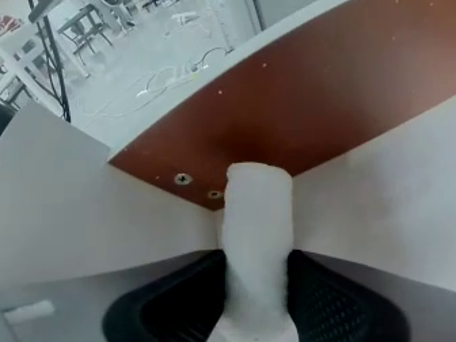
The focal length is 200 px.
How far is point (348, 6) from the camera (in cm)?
6.6
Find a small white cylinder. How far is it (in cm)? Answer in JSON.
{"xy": [257, 215], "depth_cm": 9.9}
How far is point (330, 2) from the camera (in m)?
0.067
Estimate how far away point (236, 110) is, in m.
0.097
